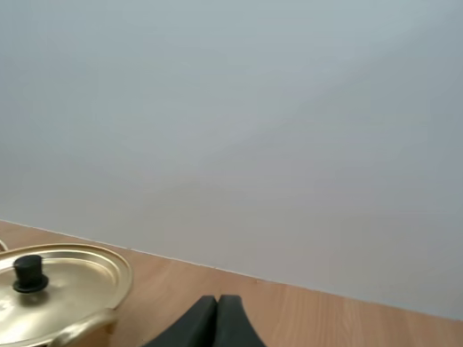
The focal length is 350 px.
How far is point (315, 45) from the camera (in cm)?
39.3
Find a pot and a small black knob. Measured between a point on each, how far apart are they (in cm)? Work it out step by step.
Pot: at (46, 301), depth ≈ 27.2 cm
Small black knob: at (30, 281), depth ≈ 28.3 cm
Gap in the image plane ≈ 2.5 cm
Depth gap = 28.3 - 27.2 = 1.1 cm
Total distance = √(gap in the image plane² + depth gap²) = √(2.5² + 1.1²) = 2.7 cm
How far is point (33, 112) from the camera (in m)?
0.508
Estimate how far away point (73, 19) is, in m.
0.443
